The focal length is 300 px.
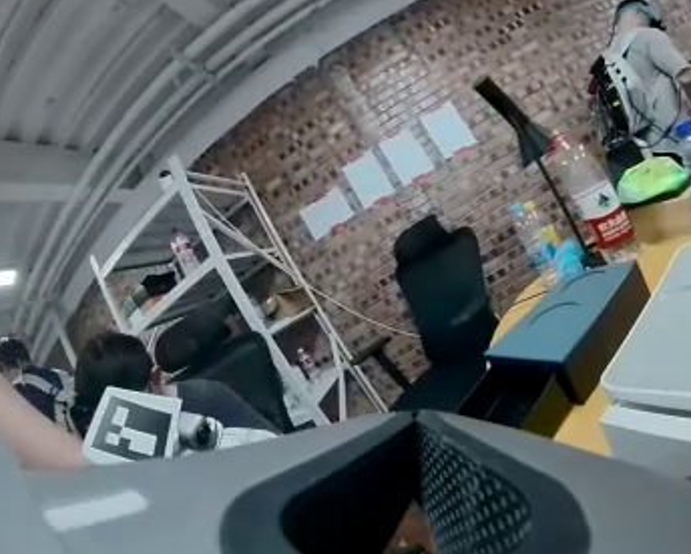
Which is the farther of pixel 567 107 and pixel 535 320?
pixel 567 107

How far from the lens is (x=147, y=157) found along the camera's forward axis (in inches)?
90.31

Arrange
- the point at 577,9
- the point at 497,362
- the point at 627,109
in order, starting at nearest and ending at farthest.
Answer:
the point at 497,362
the point at 627,109
the point at 577,9

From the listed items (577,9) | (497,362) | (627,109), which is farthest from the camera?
(577,9)

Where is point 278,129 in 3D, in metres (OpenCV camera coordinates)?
(-0.463, -0.944, 1.876)

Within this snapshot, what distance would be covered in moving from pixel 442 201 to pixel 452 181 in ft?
0.427

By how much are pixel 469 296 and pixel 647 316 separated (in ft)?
3.592

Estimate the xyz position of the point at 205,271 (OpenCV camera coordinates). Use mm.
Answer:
(-646, -20, 1394)

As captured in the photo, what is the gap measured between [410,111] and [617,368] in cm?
177.4

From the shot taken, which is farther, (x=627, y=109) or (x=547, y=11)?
(x=547, y=11)

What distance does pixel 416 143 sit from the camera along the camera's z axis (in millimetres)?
1621

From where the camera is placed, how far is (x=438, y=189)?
63.89 inches

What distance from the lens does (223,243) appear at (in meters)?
2.082

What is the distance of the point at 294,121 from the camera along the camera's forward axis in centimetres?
183.4

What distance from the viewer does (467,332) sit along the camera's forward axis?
4.179ft

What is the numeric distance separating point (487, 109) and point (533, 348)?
1650mm

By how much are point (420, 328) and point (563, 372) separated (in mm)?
1237

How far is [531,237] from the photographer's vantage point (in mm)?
633

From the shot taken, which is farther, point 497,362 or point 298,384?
point 298,384

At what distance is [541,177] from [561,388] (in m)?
1.594

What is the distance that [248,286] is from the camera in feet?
6.808

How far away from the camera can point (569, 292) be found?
391 millimetres

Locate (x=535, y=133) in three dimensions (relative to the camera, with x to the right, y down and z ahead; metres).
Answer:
(0.437, -0.347, 0.581)
